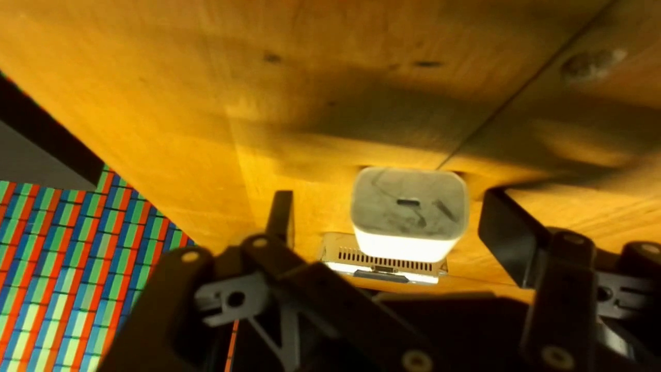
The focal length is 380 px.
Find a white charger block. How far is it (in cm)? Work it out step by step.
Position in the image: (409, 202)
Edges: (350, 210), (467, 219)
Span in the image = √((467 - 350)² + (219 - 210)²) = 117 px
Real span ≈ 4.3 cm
Distance = focal length × real span / span in the image = 380 × 4.3 / 117 = 14.0 cm
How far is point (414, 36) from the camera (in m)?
0.08
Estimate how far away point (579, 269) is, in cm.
9.5
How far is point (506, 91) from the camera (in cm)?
9.2
